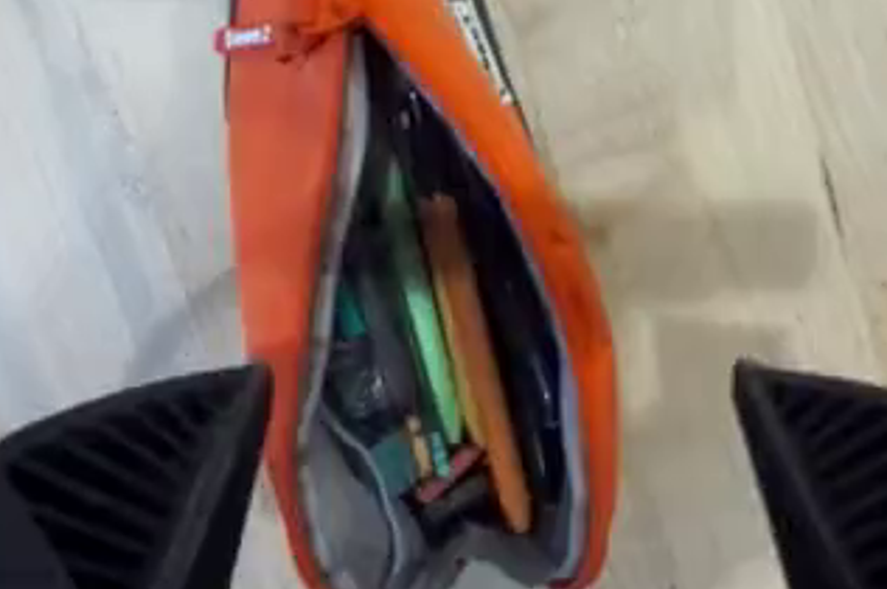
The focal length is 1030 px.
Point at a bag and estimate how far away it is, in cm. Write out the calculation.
Position in the image: (425, 318)
Edges: (239, 265), (566, 212)
Span in pixels = sqrt((566 - 239)**2 + (265 - 212)**2) = 331 px
Real span ~ 9.4 cm
Distance = focal length * real span / span in pixels = 1030 * 9.4 / 331 = 29.3 cm
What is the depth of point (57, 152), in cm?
35.1
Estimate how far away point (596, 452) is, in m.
0.28
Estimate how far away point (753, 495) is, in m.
0.38
